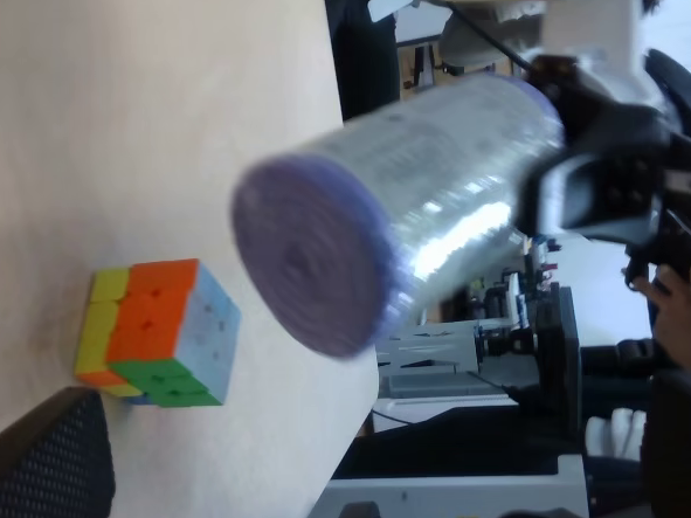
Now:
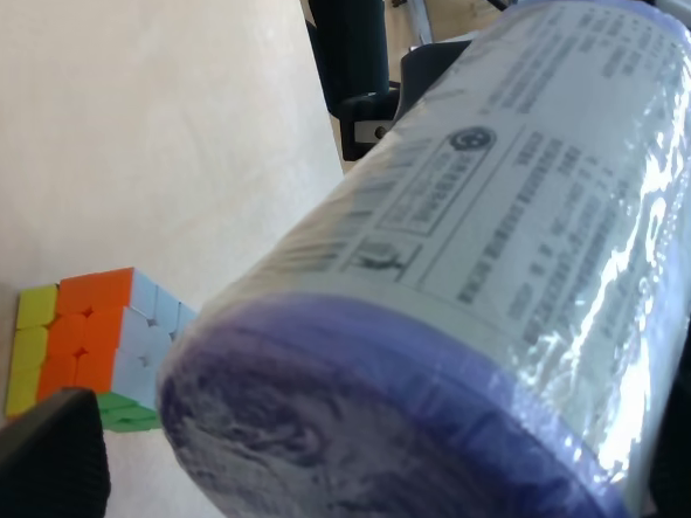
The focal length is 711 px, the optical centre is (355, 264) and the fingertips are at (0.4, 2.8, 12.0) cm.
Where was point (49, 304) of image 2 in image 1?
[121, 283]
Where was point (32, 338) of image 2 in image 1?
[104, 310]
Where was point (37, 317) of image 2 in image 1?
[110, 293]
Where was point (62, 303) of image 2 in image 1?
[133, 283]
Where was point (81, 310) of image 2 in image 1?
[150, 290]
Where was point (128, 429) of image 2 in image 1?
[172, 404]
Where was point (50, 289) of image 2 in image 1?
[123, 271]
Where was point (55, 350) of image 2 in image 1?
[124, 322]
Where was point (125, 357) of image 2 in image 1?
[186, 333]
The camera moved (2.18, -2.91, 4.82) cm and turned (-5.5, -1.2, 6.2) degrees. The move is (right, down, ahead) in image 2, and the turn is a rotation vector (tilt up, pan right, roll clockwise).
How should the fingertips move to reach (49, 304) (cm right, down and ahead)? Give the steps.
Match in image 1: (121, 283)
Lens distortion: small
Corrected for the turn = (121, 283) rotated by (5.5, 1.2, -6.2) degrees = (137, 239)
Disparity in x = 137 - 49 = 88 px
Pixels from centre = 137 - 355 = -218 px
Depth = (focal length × move right - pixels from centre × move ahead) / disparity = (711 × 2.18 - (-218) × 4.82) / 88 = (1549.98 - (-1050.76)) / 88 = 2600.74 / 88 = 29.6 cm
Right of the camera ≈ -12.5 cm
Down from the camera ≈ 1.6 cm
Offset = (right, down, depth) - fingertips = (-12.5, 1.6, 29.6) - (0.4, 2.8, 12.0) = (-12.9, -1.2, 17.6) cm
Would closing now pinch that exact spot? no
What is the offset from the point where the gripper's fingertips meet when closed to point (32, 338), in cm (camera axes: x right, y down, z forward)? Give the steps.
Match in image 1: (104, 310)
Lens distortion: small
Corrected for the turn = (104, 310) rotated by (5.5, 1.2, -6.2) degrees = (124, 267)
Disparity in x = 124 - 32 = 92 px
Pixels from centre = 124 - 355 = -231 px
Depth = (focal length × move right - pixels from centre × move ahead) / disparity = (711 × 2.18 - (-231) × 4.82) / 92 = (1549.98 - (-1113.42)) / 92 = 2663.4 / 92 = 28.9 cm
Right of the camera = (x - centre x) × depth / focal length = (32 - 355) × 28.9 / 711 = -13.1 cm
Down from the camera = (y - centre y) × depth / focal length = (338 - 264) × 28.9 / 711 = 3.0 cm
Offset = (right, down, depth) - fingertips = (-13.1, 3.0, 28.9) - (0.4, 2.8, 12.0) = (-13.5, 0.2, 16.9) cm
Would closing now pinch that exact spot? no
